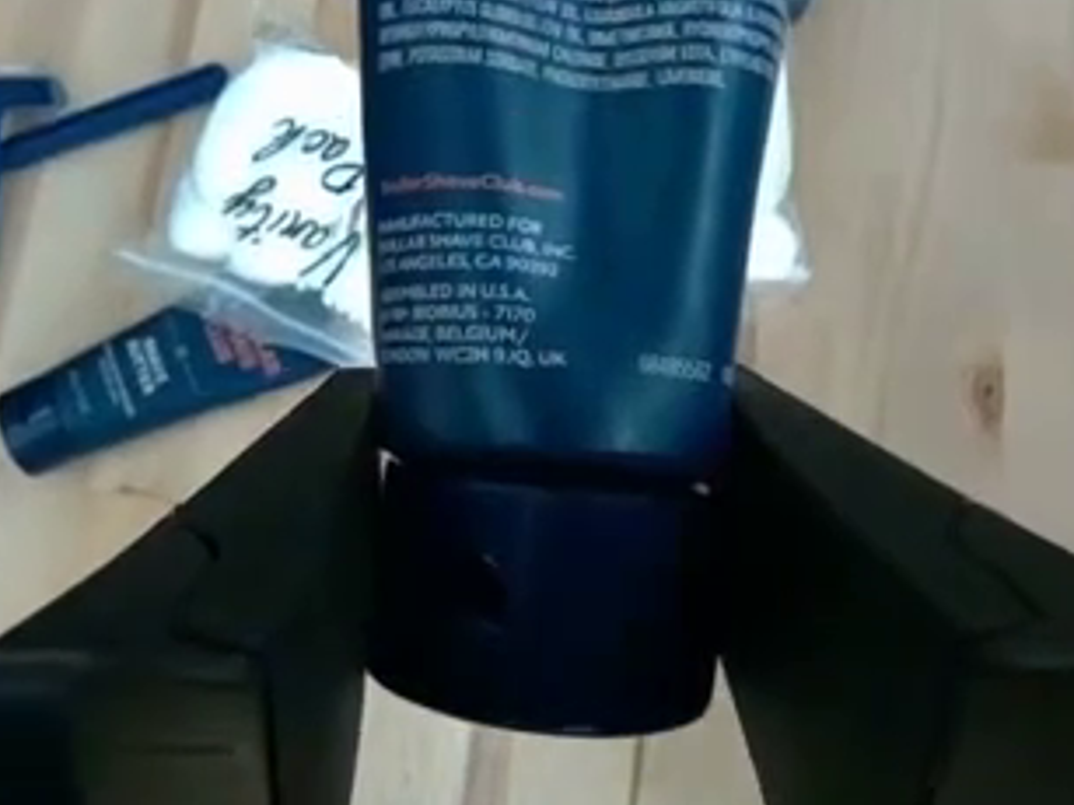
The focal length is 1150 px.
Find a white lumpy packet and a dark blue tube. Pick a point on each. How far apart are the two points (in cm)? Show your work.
White lumpy packet: pixel (253, 253), depth: about 34.2 cm
Dark blue tube: pixel (183, 365), depth: about 34.4 cm
Difference across the image: about 4.0 cm
Depth difference = 34.4 - 34.2 = 0.2 cm
Total distance = sqrt(difference across the image^2 + depth difference^2) = sqrt(4.0^2 + 0.2^2) = 4.0 cm
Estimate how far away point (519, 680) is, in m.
0.082
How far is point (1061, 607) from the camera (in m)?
0.062
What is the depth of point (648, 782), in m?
0.291
